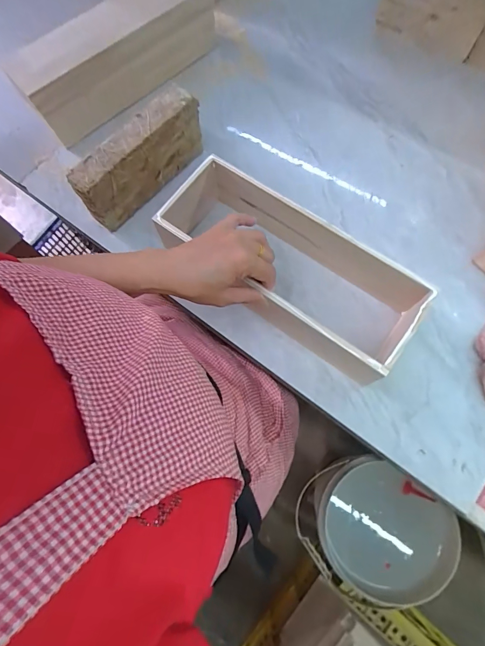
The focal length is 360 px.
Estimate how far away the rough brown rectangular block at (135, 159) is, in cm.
52.2
